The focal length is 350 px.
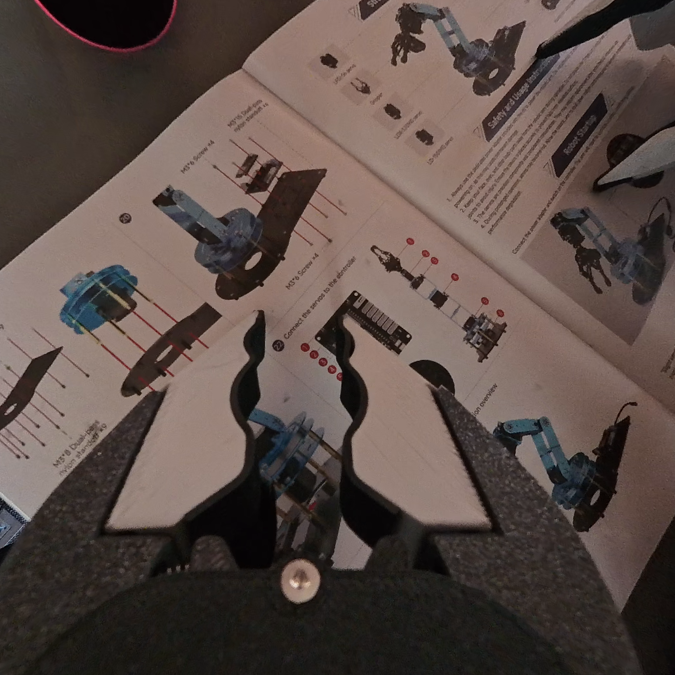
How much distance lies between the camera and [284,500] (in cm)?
13.6

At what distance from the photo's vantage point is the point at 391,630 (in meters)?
0.04

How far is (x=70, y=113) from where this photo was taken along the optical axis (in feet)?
0.52

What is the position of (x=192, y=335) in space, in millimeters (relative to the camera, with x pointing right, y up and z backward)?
(-63, 0, -145)

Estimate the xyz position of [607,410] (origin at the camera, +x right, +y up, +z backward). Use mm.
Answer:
(124, -36, -177)

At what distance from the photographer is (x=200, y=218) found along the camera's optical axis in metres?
0.16

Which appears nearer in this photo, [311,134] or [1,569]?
[1,569]

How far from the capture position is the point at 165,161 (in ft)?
0.53

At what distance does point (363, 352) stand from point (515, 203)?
0.14 metres

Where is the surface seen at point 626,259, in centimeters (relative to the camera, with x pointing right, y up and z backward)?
(14.8, 3.9, -20.2)

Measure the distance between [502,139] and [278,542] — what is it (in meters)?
0.23

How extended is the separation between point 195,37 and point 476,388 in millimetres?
224

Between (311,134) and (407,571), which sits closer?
(407,571)

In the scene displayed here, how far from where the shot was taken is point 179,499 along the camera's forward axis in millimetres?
63

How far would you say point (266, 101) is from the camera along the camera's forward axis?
181mm

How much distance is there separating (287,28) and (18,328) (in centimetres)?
20.1

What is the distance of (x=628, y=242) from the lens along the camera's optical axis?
205mm

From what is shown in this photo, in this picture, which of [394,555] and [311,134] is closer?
[394,555]

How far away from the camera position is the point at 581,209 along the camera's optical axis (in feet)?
0.67

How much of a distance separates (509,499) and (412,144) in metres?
0.18
